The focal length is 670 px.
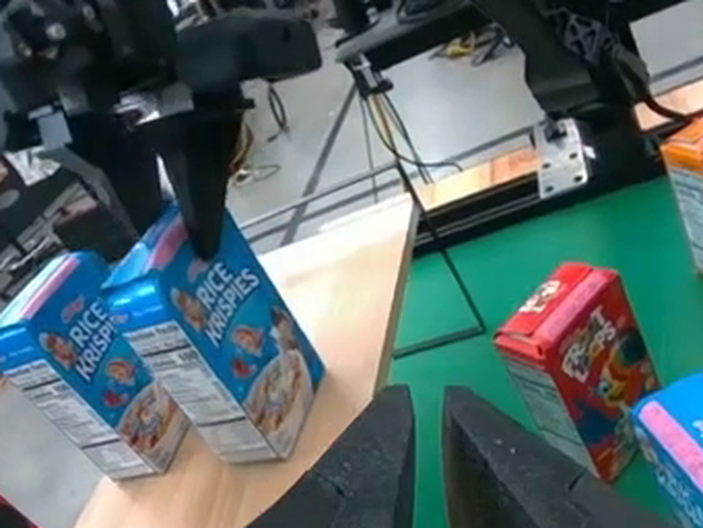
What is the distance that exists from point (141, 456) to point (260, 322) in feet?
0.37

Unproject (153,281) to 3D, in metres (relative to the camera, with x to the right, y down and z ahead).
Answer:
(-0.090, 0.008, 0.308)

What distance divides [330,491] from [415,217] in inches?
17.96

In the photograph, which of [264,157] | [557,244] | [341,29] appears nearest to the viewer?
[557,244]

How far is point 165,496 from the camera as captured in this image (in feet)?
1.24

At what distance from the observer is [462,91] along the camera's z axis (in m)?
3.71

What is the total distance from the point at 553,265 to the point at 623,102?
0.17m

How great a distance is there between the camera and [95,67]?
308 millimetres

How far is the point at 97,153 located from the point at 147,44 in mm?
64

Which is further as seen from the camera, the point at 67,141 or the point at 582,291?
the point at 582,291

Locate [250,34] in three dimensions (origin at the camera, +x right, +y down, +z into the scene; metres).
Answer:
(-0.041, -0.092, 0.275)

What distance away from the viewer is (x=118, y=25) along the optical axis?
298mm

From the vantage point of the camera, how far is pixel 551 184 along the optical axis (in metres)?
0.70

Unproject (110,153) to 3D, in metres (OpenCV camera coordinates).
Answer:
(-0.122, -0.055, 0.342)

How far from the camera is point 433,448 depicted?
4.07 inches

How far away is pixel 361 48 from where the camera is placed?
1.13m

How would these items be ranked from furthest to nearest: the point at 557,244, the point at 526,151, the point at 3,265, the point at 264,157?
the point at 3,265 → the point at 264,157 → the point at 526,151 → the point at 557,244

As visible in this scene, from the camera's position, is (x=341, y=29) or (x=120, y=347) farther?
(x=341, y=29)

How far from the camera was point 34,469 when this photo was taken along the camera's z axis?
260.4cm

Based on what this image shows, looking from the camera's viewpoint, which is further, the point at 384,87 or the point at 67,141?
the point at 384,87

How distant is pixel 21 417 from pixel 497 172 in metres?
2.92

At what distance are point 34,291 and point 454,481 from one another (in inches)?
13.39

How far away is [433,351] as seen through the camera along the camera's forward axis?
0.61 metres
